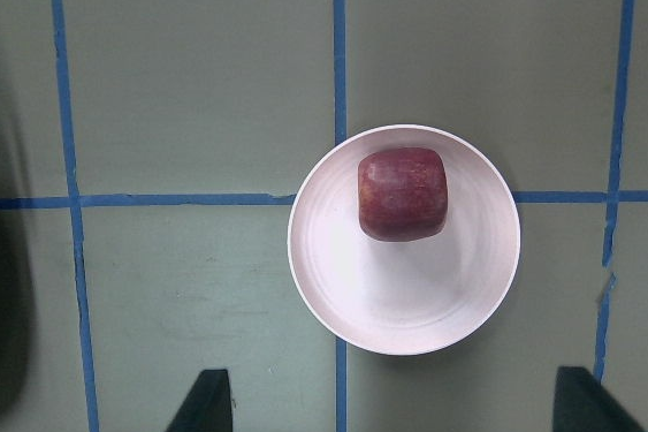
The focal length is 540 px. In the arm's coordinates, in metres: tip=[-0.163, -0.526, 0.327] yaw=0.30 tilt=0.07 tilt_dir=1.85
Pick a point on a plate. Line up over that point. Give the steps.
Plate: at (401, 305)
Where the gripper would land: (373, 245)
Offset right in the image ≈ 0.025 m
Offset up in the image ≈ -0.056 m
Image right, in the arm's axes = (cos(yaw), sin(yaw)) = (cos(0.30), sin(0.30)) = (0.955, 0.296)
Image up, in the arm's axes = (-sin(yaw), cos(yaw)) = (-0.296, 0.955)
Move = offset right × image right + offset up × image up = 0.025 × (0.955, 0.296) + (-0.056) × (-0.296, 0.955) = (0.040, -0.046) m
Target = tip + move = (-0.163, -0.526) + (0.040, -0.046) = (-0.123, -0.572) m
Distance to move = √(0.040² + (-0.046)²) = 0.061 m
Lined up before moving (within 0.02 m)? 0.061 ≥ 0.02, so no
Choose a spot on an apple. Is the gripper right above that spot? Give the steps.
Apple: at (401, 194)
Where the gripper would land: (373, 245)
Offset right in the image ≈ 0.020 m
Offset up in the image ≈ 0.047 m
Image right, in the arm's axes = (cos(yaw), sin(yaw)) = (cos(0.30), sin(0.30)) = (0.955, 0.296)
Image up, in the arm's axes = (-sin(yaw), cos(yaw)) = (-0.296, 0.955)
Move = offset right × image right + offset up × image up = 0.020 × (0.955, 0.296) + 0.047 × (-0.296, 0.955) = (0.005, 0.051) m
Target = tip + move = (-0.163, -0.526) + (0.005, 0.051) = (-0.158, -0.475) m
Distance to move = √(0.005² + 0.051²) = 0.051 m
Lined up (within 0.02 m)? 0.051 ≥ 0.02, so no
